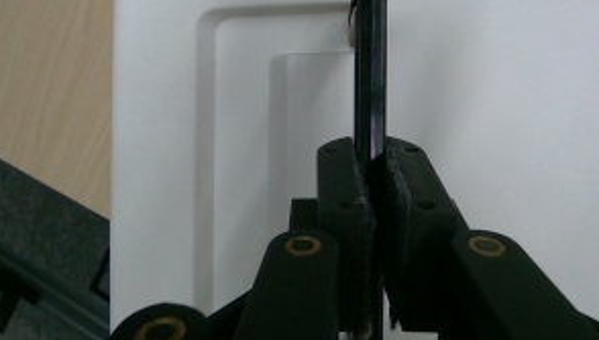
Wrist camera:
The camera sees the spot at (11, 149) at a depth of 41 cm.
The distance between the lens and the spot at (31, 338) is 121 cm.
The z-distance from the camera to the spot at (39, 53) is 40 cm.
